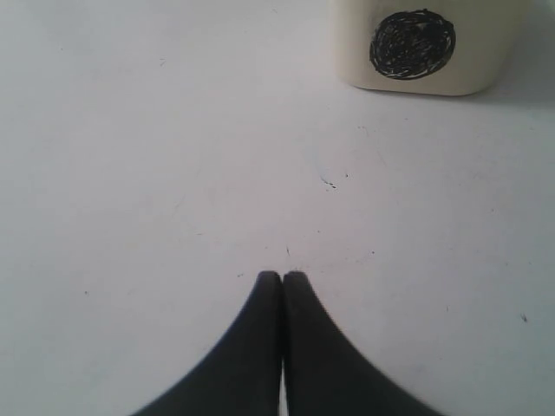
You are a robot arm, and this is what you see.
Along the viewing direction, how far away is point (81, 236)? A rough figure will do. Approximately 0.30 metres.
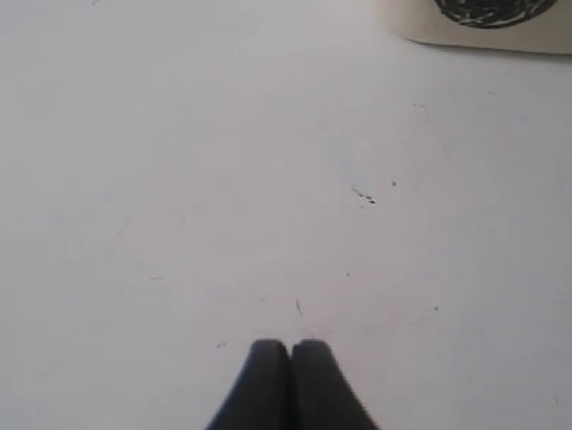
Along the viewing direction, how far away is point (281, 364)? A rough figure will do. Approximately 0.11 metres.
